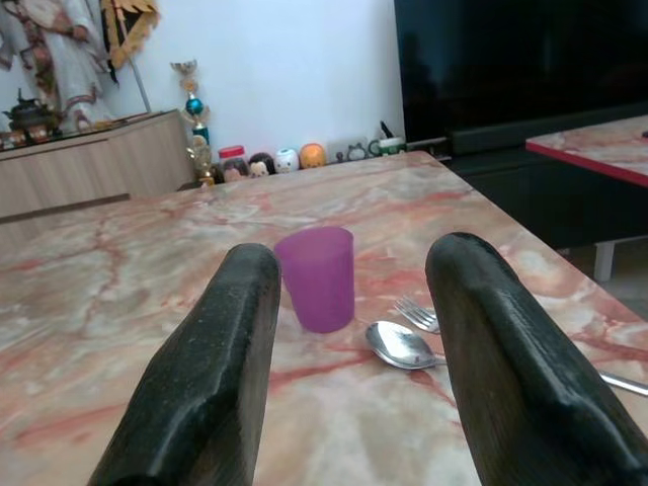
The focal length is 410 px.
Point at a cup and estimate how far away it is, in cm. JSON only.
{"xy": [316, 276], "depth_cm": 34.6}
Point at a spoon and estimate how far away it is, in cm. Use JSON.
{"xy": [400, 345], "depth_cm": 32.0}
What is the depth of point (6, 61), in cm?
135.5
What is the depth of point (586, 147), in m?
0.802
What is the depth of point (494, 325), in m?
0.069
